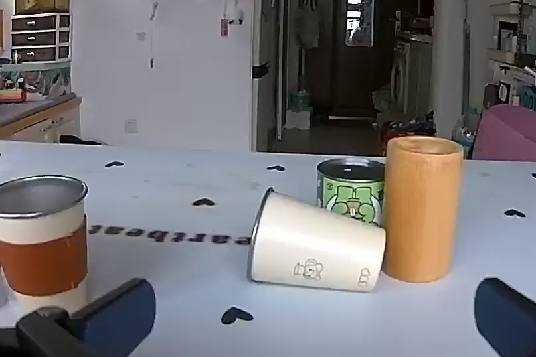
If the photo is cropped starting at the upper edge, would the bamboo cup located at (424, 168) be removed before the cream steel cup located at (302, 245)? yes
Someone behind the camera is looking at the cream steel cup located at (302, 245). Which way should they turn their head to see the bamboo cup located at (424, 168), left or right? right
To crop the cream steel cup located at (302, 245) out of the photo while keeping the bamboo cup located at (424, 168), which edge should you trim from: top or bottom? bottom
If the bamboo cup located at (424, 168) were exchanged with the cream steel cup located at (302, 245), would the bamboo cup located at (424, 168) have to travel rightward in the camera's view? no
